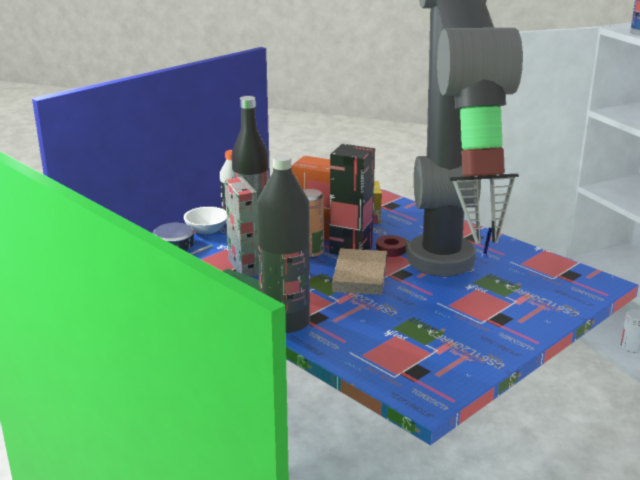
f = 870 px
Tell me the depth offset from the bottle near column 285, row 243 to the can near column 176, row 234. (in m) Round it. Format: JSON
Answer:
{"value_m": 0.4}
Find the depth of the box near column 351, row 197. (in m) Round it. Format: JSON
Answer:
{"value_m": 1.7}
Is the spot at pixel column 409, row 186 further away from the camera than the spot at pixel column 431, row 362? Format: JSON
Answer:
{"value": true}
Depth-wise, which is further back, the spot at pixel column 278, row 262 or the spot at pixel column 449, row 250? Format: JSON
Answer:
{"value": "spot at pixel column 449, row 250"}
